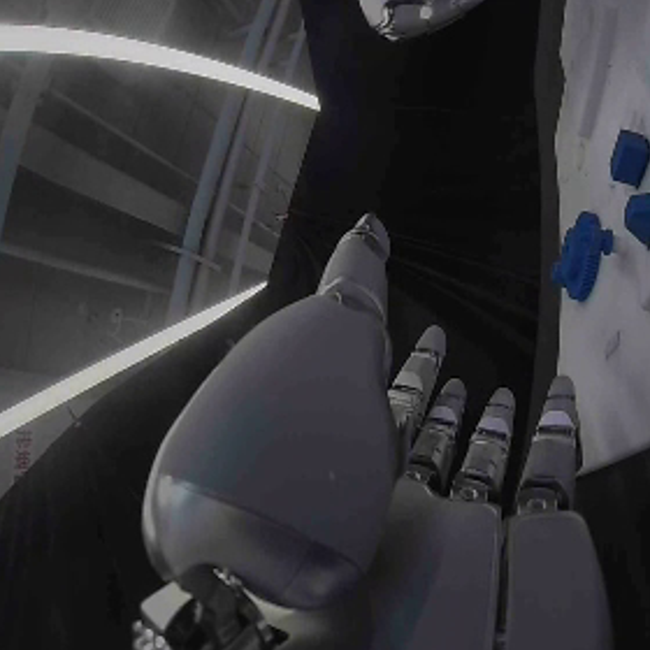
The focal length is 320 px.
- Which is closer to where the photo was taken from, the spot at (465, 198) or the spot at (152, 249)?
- The spot at (465, 198)
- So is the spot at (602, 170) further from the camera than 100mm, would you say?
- Yep
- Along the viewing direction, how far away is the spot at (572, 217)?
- 238mm
